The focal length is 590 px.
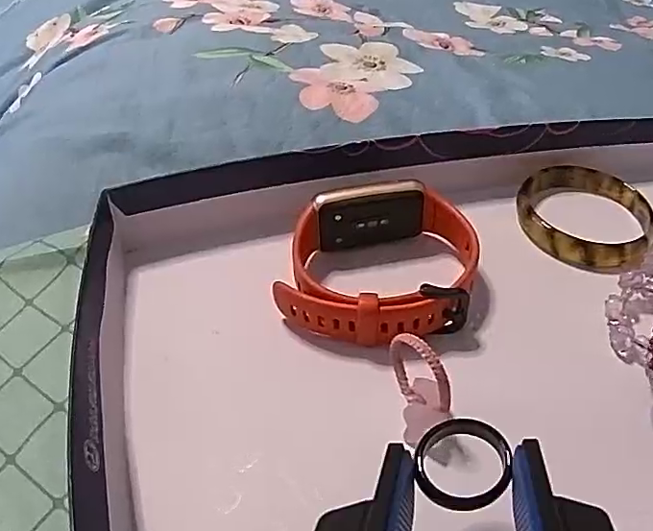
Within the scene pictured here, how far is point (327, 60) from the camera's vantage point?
509mm

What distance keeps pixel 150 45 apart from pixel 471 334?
17.91 inches

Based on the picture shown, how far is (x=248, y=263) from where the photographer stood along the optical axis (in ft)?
0.748

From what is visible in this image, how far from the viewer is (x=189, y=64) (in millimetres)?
483

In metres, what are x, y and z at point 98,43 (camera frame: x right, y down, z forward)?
(-0.244, -0.226, 0.551)

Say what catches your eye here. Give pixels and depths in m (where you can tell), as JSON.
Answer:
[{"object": "small pink ring charm", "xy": [423, 377]}, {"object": "clear bead bracelet", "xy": [632, 301]}, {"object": "shallow navy-rimmed white tray", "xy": [94, 305], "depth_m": 0.184}, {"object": "orange watch", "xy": [382, 257], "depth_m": 0.225}, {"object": "black ring", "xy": [461, 462]}, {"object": "brown mottled bangle", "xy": [584, 219]}]

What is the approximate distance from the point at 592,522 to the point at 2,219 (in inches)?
15.96

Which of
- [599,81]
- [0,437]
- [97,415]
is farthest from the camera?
[599,81]

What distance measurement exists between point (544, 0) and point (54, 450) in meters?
0.899

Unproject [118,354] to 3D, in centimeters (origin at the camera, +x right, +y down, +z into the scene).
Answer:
(-7.2, 2.9, 19.3)

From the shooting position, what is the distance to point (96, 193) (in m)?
0.387

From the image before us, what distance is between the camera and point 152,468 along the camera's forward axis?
0.539ft

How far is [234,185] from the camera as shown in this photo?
9.12 inches

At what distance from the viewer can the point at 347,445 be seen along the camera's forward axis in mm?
166

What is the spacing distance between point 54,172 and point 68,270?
20.0 cm

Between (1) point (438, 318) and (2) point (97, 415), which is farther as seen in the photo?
(1) point (438, 318)

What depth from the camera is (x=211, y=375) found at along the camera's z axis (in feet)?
0.618

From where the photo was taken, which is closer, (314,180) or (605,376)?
(605,376)
